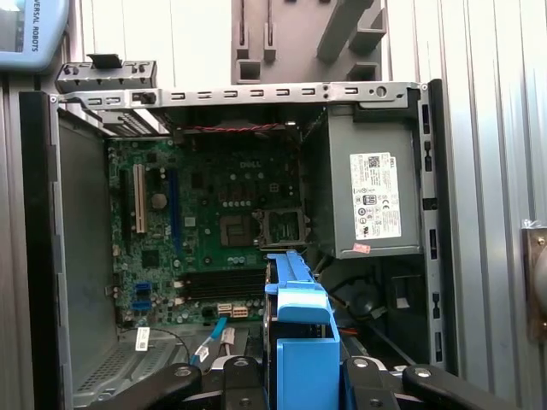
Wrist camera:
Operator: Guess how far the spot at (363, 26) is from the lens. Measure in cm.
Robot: Its depth is about 42.8 centimetres.
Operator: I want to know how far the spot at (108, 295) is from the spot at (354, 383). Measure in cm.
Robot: Looks like 39.3 centimetres.
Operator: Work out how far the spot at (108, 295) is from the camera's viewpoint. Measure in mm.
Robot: Roughly 414 millimetres.
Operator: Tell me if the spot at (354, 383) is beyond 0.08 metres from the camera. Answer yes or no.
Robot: Yes.
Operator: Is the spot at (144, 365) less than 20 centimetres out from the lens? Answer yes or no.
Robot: No.
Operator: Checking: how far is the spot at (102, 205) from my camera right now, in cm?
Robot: Depth: 41.4 centimetres.
